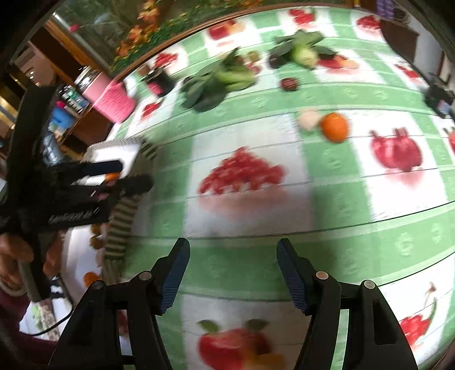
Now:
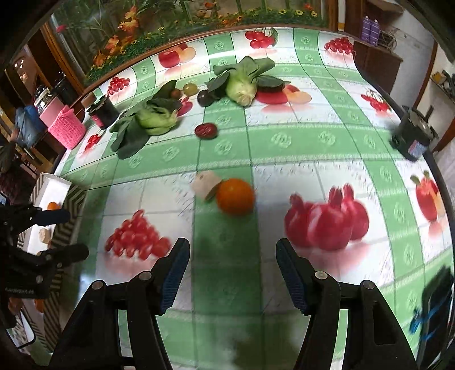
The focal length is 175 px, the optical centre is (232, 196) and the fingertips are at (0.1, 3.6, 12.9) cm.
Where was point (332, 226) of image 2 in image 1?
[401, 154]
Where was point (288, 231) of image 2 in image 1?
[373, 156]
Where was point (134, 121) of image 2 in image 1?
[211, 78]
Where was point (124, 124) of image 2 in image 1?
[197, 83]
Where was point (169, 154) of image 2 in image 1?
[258, 103]
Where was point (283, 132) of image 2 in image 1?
[349, 88]
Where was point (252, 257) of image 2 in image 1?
[355, 174]
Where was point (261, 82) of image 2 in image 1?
[319, 50]
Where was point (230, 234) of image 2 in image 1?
[336, 157]
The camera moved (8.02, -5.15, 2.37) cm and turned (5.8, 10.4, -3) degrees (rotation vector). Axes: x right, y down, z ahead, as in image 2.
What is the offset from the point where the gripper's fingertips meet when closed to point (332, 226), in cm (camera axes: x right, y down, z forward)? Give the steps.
In image 1: (401, 154)
Lens distortion: too large to triangulate
Depth: about 13.8 cm
Right of the camera: about 9.0 cm
Down from the camera: about 2.8 cm
Offset = (right, down, depth) - fingertips = (9.0, 2.8, 13.8) - (0.1, 3.6, 12.9) = (8.9, -0.8, 0.9) cm
Between the fingers? no
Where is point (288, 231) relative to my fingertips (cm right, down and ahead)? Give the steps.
In image 1: (373, 156)
Lens distortion: too large to triangulate
Depth: about 14.4 cm
Right of the camera: about 4.9 cm
Down from the camera: about 3.1 cm
Offset = (right, down, depth) - fingertips = (4.9, 3.1, 14.4) - (0.1, 3.6, 12.9) = (4.8, -0.5, 1.5) cm
Between the fingers? no
